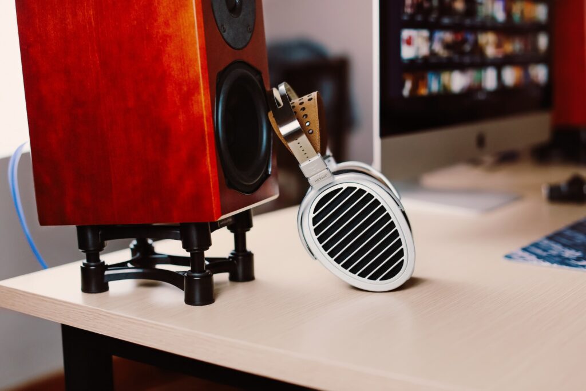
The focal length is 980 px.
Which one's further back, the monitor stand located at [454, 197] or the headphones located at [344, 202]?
The monitor stand.
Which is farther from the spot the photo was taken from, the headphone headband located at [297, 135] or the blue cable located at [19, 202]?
The blue cable.
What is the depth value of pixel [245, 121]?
0.968 m.
